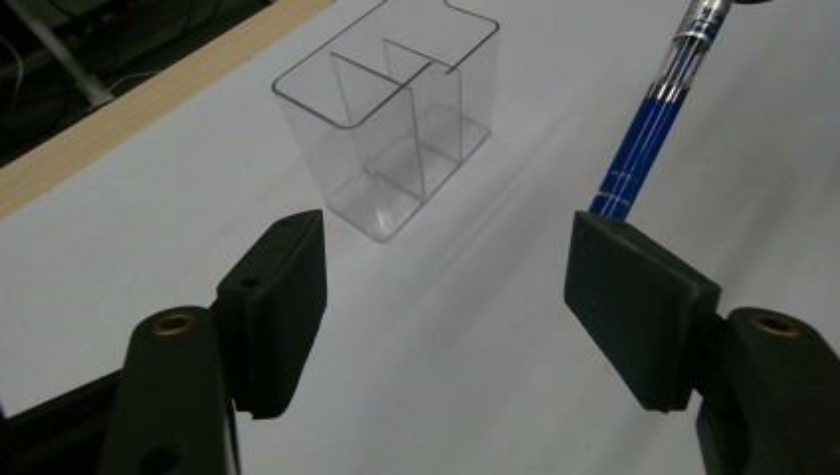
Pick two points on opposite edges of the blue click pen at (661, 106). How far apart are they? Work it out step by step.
Real size ≈ 1.1 cm
Edge pixels: (645, 99), (676, 113)
Size in the image = √((676 − 645)² + (113 − 99)²) = 34 px
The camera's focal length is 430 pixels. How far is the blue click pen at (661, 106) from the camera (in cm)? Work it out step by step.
Distance from the camera = focal length × real size / size in the image = 430 × 1.1 / 34 = 13.9 cm
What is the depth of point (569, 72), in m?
0.356
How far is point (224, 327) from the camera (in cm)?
7.3
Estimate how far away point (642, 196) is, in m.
0.284
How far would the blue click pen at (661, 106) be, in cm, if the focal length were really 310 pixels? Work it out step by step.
Distance from the camera = focal length × real size / size in the image = 310 × 1.1 / 34 = 10.0 cm
